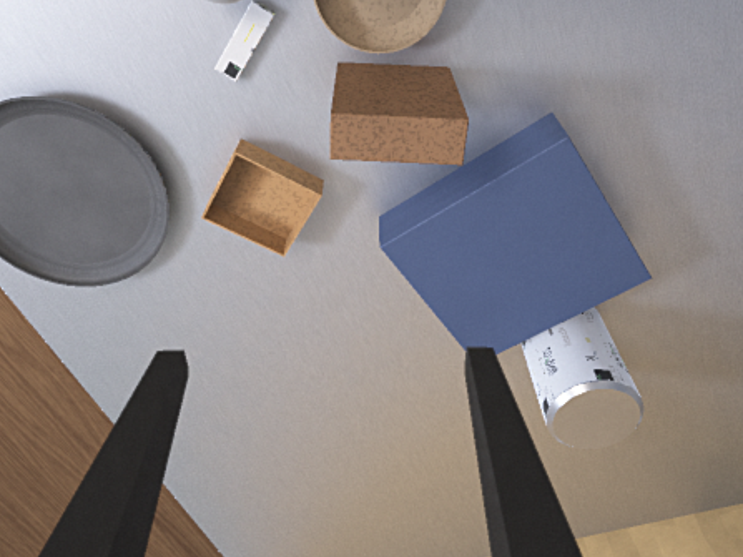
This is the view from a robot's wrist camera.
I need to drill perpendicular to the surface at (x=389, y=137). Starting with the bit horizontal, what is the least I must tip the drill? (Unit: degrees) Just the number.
90
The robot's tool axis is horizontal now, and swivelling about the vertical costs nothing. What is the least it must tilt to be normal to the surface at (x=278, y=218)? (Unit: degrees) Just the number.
90
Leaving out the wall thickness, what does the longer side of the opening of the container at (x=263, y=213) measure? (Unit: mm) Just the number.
70
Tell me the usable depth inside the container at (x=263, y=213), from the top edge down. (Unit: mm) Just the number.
24
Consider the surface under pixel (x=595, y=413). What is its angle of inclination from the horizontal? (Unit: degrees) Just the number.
0
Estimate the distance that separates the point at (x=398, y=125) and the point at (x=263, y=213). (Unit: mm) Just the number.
188
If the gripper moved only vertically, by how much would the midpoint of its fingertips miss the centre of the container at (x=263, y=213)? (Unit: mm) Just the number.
161
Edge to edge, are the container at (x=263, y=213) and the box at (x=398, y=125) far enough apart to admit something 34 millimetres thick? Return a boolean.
True
